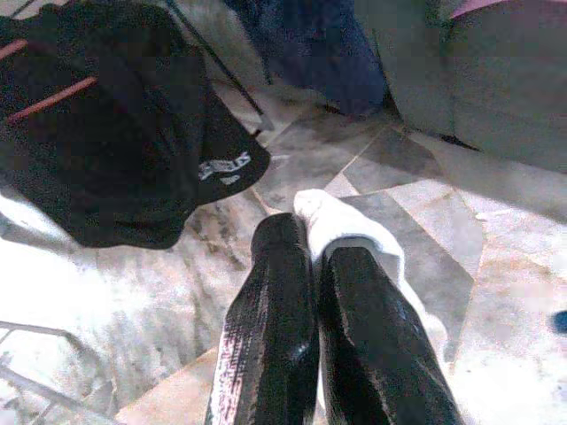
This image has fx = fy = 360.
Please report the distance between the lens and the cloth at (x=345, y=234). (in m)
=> 0.082 metres
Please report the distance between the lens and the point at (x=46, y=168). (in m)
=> 0.506 metres
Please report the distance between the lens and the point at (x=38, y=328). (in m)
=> 0.946 metres
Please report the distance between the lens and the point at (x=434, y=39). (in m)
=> 0.649 metres
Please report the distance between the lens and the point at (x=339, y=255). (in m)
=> 0.073 metres
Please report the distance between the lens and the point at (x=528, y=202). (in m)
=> 0.798 metres
